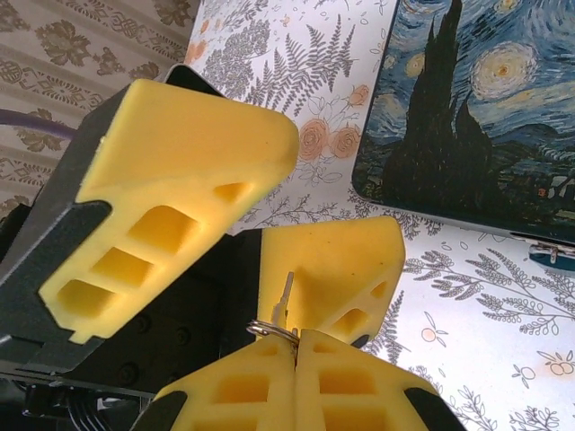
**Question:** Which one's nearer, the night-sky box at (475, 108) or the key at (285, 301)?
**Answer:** The key

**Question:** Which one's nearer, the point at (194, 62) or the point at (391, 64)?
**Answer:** The point at (391, 64)

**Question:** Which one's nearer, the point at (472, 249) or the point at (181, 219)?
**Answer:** The point at (181, 219)

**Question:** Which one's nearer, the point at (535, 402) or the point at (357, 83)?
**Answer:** The point at (535, 402)

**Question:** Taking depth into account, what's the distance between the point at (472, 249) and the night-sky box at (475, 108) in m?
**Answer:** 0.093 m

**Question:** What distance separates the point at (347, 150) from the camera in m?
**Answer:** 0.286 m

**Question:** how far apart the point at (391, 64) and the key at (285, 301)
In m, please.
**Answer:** 0.133 m

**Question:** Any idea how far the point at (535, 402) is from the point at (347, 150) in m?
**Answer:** 0.199 m

